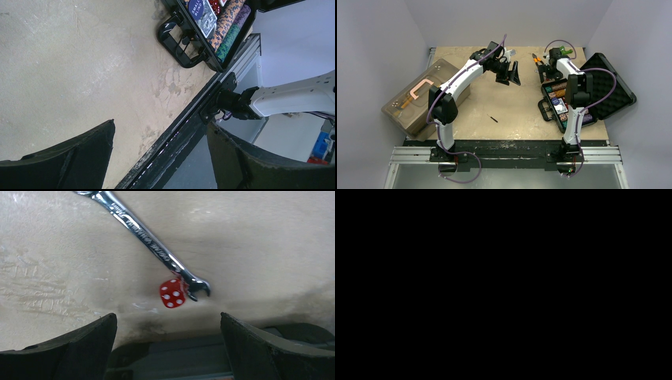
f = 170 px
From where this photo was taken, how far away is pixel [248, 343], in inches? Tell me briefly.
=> Estimated at 3.8 inches.
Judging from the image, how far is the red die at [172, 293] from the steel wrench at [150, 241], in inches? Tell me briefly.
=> I'd say 1.7 inches.
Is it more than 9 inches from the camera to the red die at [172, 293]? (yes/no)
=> no
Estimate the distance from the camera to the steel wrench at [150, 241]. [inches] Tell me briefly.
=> About 5.0 inches from the camera.
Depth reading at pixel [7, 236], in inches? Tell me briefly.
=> Roughly 4.8 inches from the viewpoint.
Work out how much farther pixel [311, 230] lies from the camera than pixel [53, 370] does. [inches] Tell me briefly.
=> It's 2.4 inches farther away.
